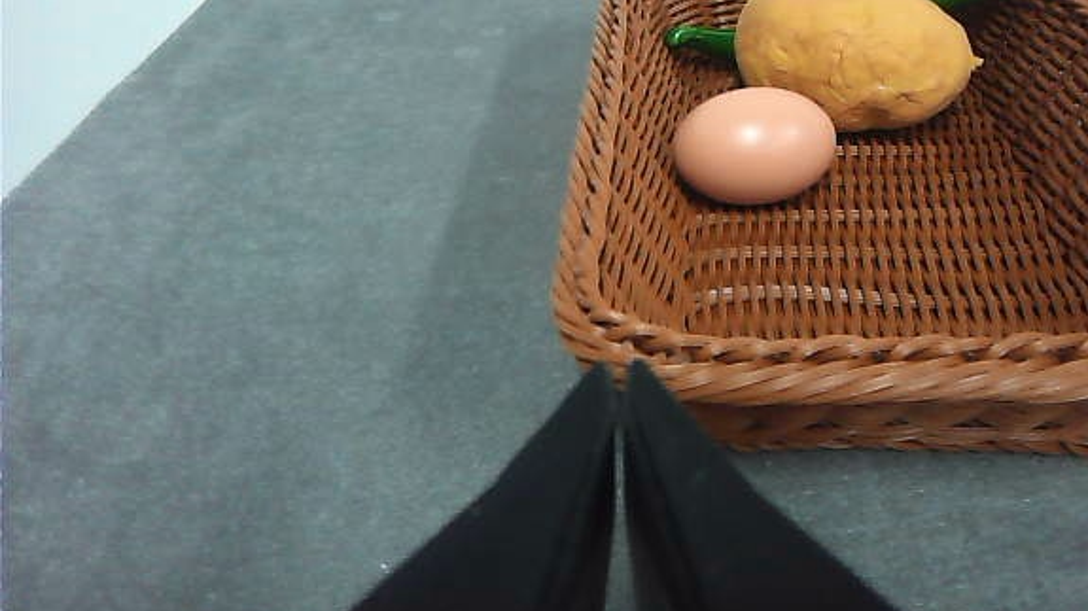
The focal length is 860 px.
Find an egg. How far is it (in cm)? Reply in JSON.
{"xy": [750, 146], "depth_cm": 30.2}
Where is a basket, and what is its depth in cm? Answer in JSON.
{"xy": [990, 279], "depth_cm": 28.6}
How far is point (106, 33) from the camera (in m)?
0.729
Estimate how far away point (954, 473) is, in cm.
23.8
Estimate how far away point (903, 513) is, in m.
0.229
